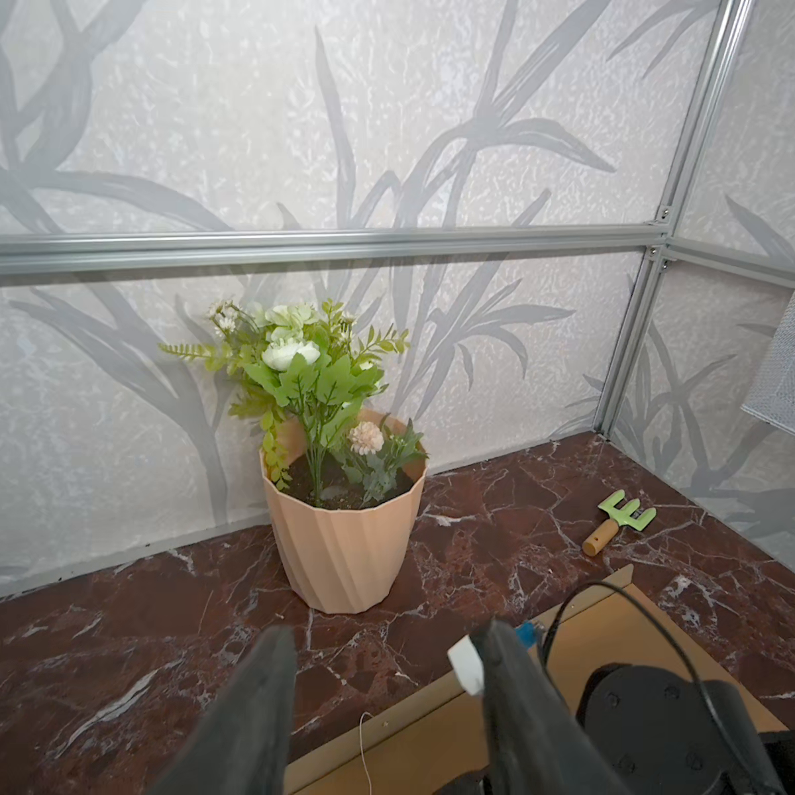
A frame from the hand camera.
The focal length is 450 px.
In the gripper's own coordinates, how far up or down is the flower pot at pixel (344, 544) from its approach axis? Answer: down by 25.7 centimeters
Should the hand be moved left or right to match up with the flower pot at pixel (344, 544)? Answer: left
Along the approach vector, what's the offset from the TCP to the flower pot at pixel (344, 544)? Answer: ~29.2 centimeters
